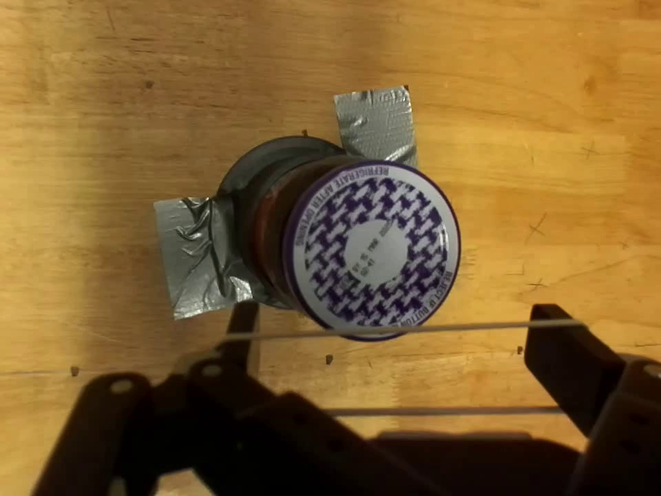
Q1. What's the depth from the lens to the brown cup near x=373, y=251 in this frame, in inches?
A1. 7.0 inches

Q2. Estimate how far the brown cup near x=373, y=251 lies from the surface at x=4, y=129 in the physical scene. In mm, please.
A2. 211 millimetres

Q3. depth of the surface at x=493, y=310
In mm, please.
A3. 353 millimetres

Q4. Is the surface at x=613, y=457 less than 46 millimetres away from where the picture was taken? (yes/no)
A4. no

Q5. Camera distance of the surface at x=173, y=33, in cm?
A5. 27.3 centimetres

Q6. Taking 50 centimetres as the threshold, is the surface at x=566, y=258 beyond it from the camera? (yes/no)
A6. no

